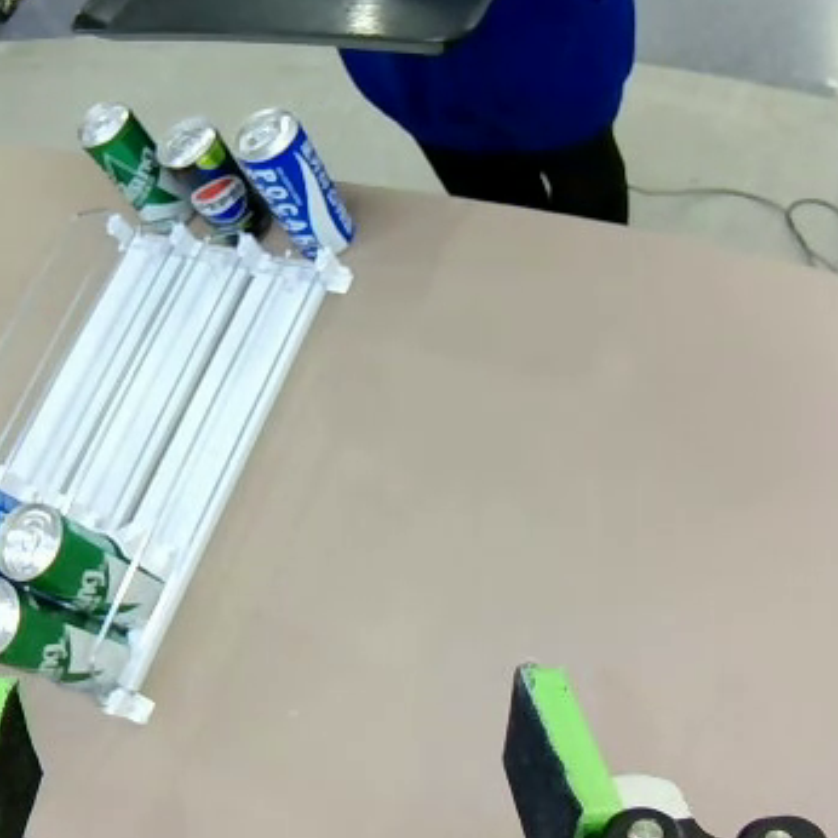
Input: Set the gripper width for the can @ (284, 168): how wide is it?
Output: 0.049 m
